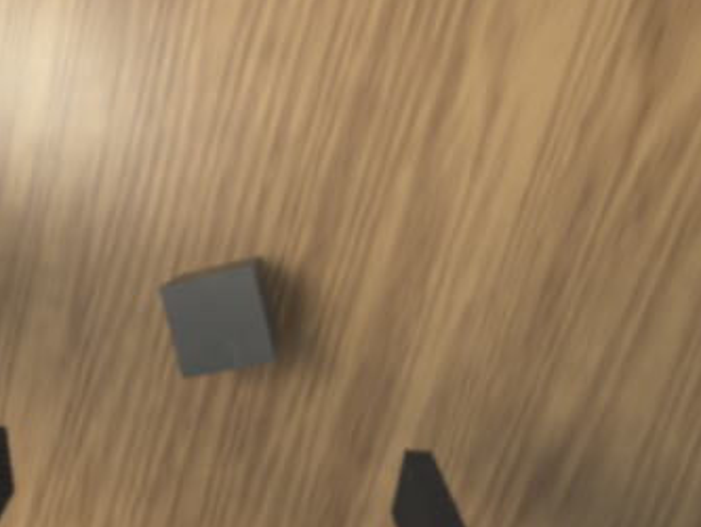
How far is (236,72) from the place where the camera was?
0.195m

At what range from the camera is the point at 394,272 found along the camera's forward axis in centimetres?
20.7

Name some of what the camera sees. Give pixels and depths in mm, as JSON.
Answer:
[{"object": "block", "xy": [222, 317], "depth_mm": 174}]

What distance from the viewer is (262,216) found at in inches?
7.93

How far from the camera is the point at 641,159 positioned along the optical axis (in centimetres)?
20.8

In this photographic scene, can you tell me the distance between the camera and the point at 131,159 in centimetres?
19.6

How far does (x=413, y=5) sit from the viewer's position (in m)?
0.196

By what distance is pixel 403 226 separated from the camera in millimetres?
205

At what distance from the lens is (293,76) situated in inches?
7.73

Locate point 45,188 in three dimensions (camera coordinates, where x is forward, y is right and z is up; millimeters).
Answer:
(195, -115, 29)
